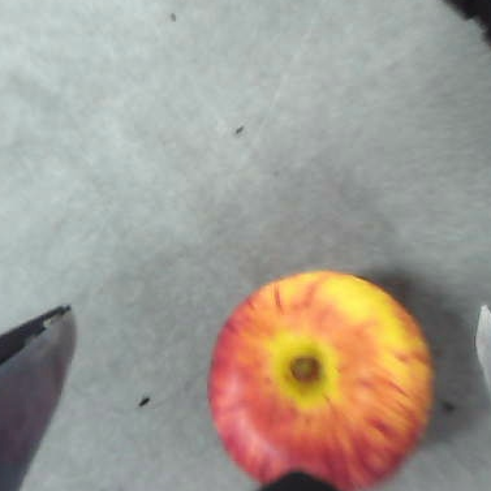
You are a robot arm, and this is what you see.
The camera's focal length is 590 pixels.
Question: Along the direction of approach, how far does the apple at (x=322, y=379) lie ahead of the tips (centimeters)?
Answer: 2.8 cm

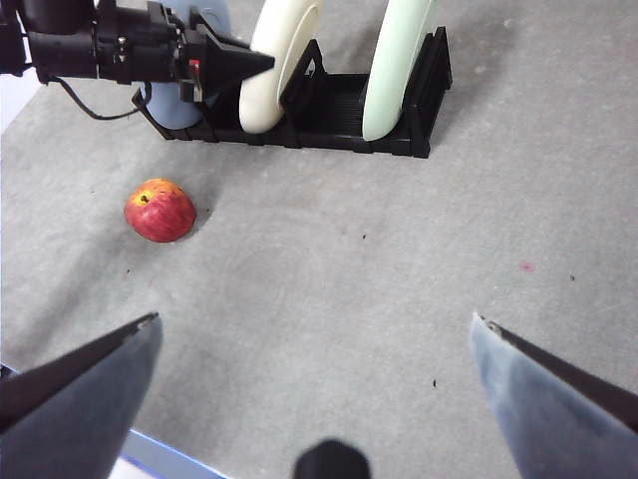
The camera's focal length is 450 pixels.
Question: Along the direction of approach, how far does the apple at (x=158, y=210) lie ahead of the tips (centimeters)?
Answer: 37.2 cm

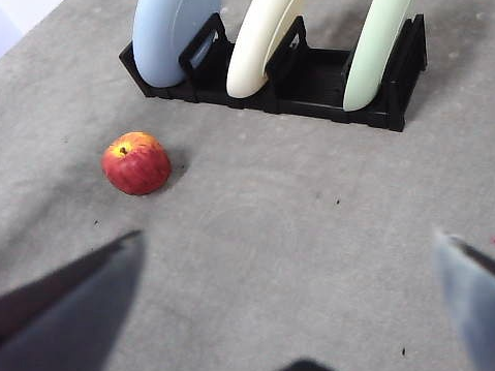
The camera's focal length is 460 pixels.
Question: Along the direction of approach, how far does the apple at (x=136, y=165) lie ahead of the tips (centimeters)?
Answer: 38.0 cm

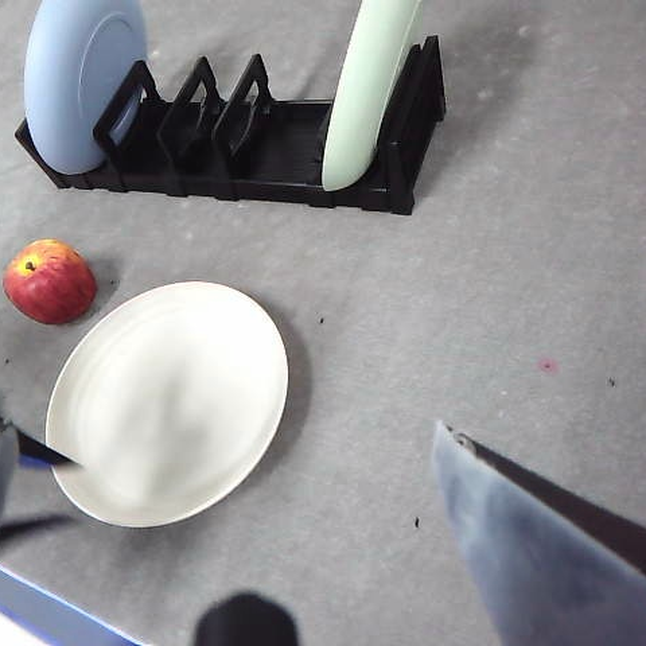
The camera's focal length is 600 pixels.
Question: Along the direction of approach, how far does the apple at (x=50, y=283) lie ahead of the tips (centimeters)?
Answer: 38.5 cm

